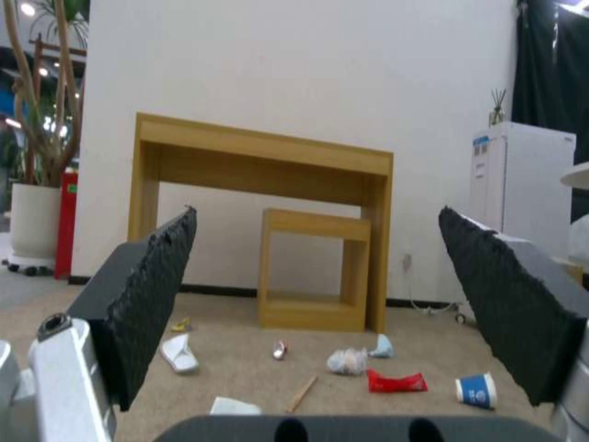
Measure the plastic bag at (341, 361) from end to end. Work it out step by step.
Real size ~ 15.1 cm
Edges: (327, 361), (366, 361)
Apparent size = 366 - 327 = 39 px
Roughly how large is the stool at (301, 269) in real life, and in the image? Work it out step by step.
Real size ~ 60.0 cm
Edges: (260, 267), (367, 274)
Apparent size = sqrt((367 - 260)**2 + (274 - 267)**2) = 107 px
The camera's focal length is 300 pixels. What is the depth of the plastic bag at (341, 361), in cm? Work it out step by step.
Depth = focal length * real size / apparent size = 300 * 15.1 / 39 = 116.2 cm
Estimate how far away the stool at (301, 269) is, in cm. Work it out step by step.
Depth = focal length * real size / apparent size = 300 * 60.0 / 107 = 168.2 cm
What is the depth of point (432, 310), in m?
2.221
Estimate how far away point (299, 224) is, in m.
1.574
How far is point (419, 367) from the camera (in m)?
1.265
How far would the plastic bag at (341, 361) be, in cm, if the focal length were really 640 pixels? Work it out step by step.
Depth = focal length * real size / apparent size = 640 * 15.1 / 39 = 247.8 cm
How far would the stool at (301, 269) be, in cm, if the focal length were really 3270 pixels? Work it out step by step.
Depth = focal length * real size / apparent size = 3270 * 60.0 / 107 = 1833.6 cm
